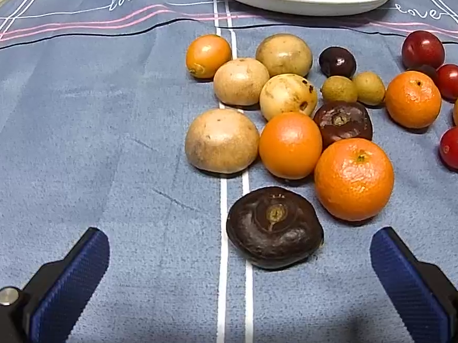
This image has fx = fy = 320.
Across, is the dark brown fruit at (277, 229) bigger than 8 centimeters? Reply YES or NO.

NO

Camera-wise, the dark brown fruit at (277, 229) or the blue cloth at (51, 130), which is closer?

The dark brown fruit

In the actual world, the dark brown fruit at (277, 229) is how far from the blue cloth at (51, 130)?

18.9 centimeters

